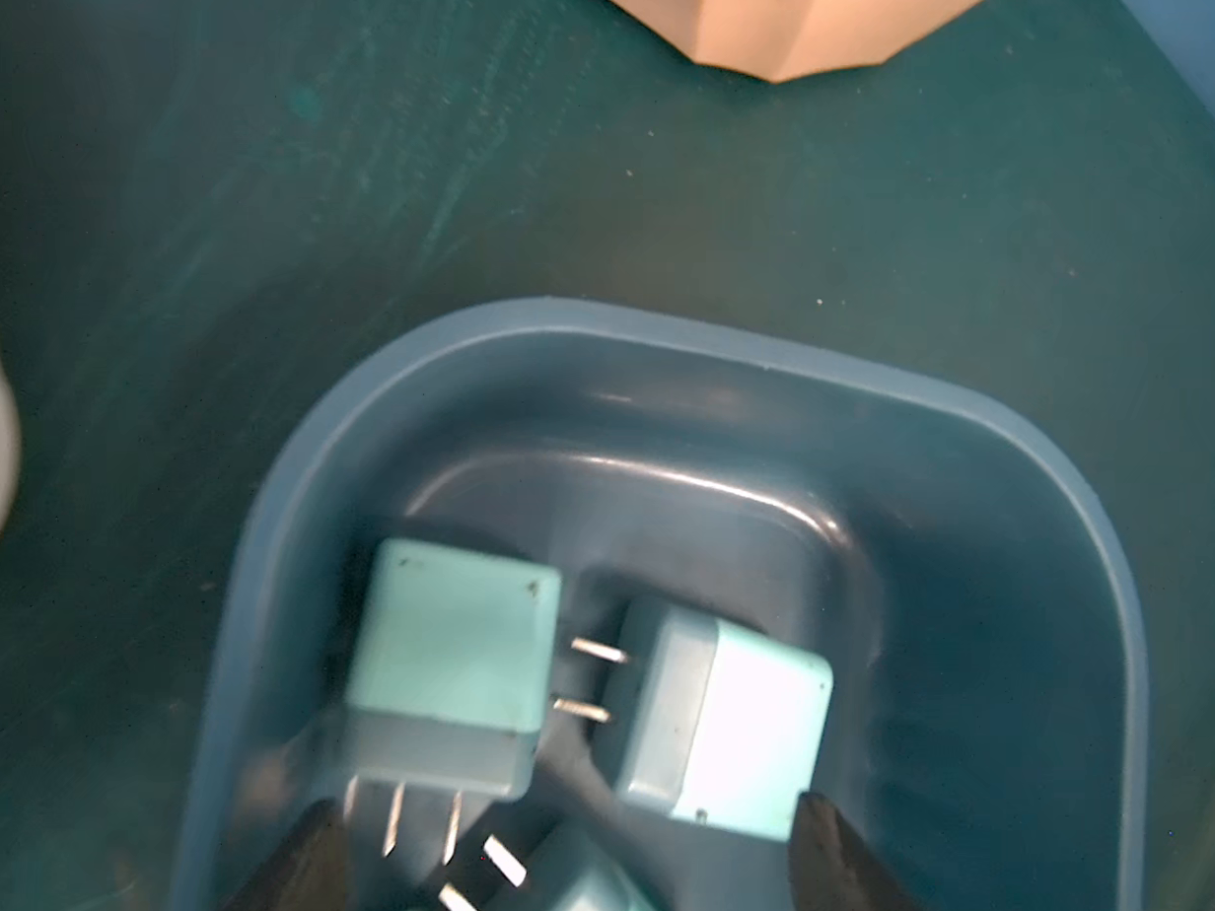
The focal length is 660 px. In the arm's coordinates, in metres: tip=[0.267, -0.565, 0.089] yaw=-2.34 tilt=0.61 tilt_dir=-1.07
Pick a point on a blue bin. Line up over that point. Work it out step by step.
Blue bin: pixel (807, 489)
Going straight down, the gripper lands at: (528, 697)
Offset right in the image ≈ 0.075 m
Offset up in the image ≈ 0.039 m
Image right, in the arm's axes = (cos(yaw), sin(yaw)) = (cos(-2.34), sin(-2.34)) = (-0.696, -0.718)
Image up, in the arm's axes = (-sin(yaw), cos(yaw)) = (0.718, -0.696)
Move = offset right × image right + offset up × image up = 0.075 × (-0.696, -0.718) + 0.039 × (0.718, -0.696) = (-0.024, -0.081) m
Target = tip + move = (0.267, -0.565) + (-0.024, -0.081) = (0.243, -0.646) m
Length of the move = √((-0.024)² + (-0.081)²) = 0.084 m
Lined up before moving (within 0.02 m)? 0.084 ≥ 0.02, so no
